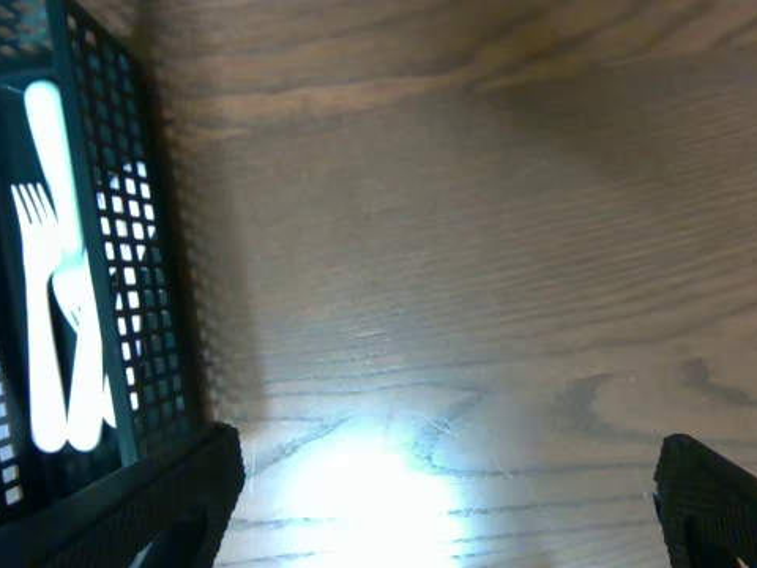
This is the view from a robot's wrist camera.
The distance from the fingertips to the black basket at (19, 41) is 14 inches.
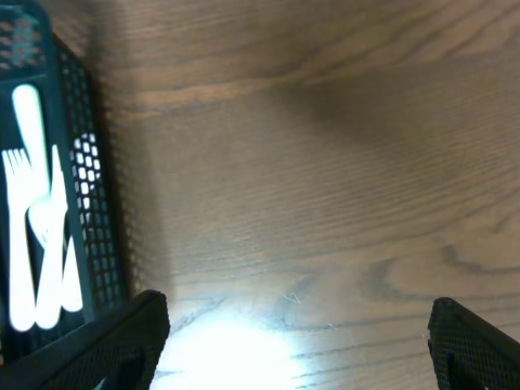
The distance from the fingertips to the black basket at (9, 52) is 14 inches.
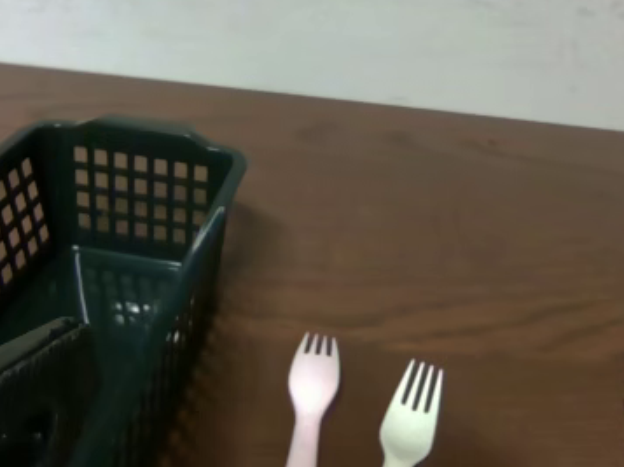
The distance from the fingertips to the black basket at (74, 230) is 12 inches.
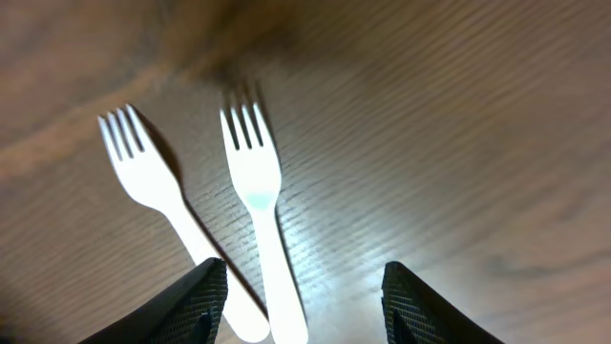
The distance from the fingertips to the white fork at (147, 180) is 4 inches.
